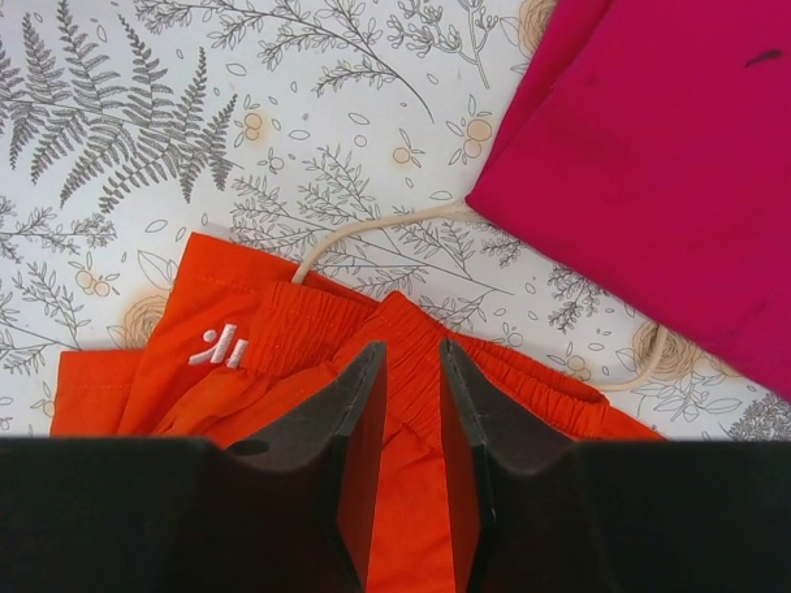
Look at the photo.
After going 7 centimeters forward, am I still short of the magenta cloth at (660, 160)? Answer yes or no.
yes

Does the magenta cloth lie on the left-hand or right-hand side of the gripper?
right

